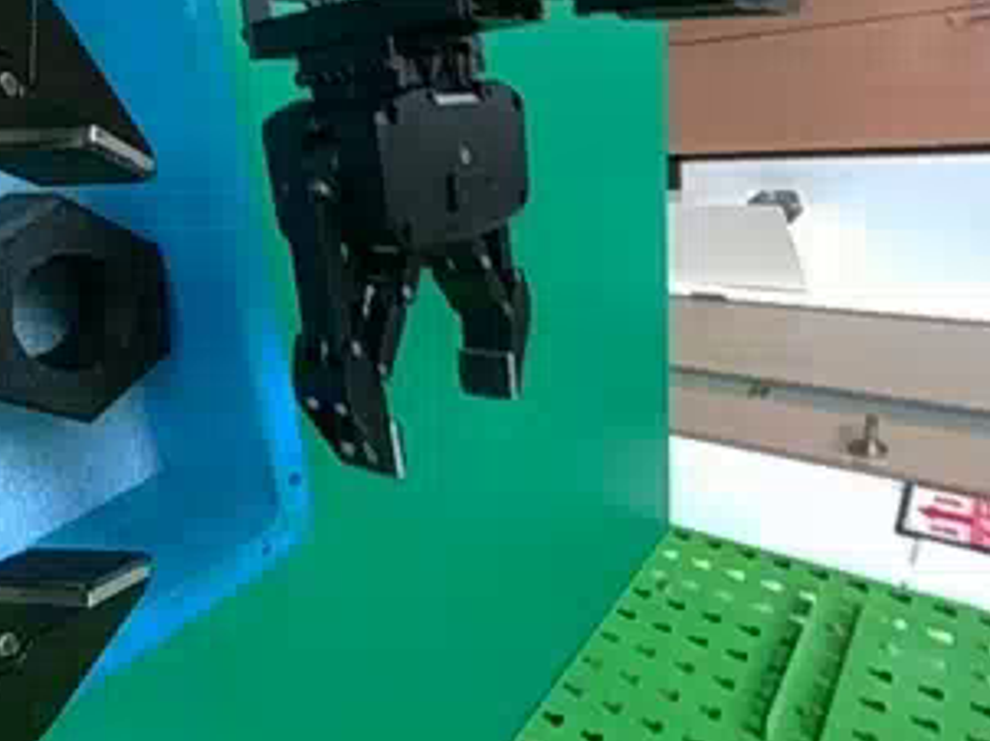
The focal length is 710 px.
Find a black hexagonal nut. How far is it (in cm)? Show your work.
Position in the image: (37, 234)
Edge pixels: (12, 400), (65, 201)
Span in the image = √((65 - 12)² + (400 - 201)²) = 206 px
Physical span ≈ 8.9 cm
Distance from the camera = focal length · physical span / span in the image = 710 · 8.9 / 206 = 30.7 cm
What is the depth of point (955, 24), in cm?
202.7
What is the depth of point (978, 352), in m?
1.802
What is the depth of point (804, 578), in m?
0.985
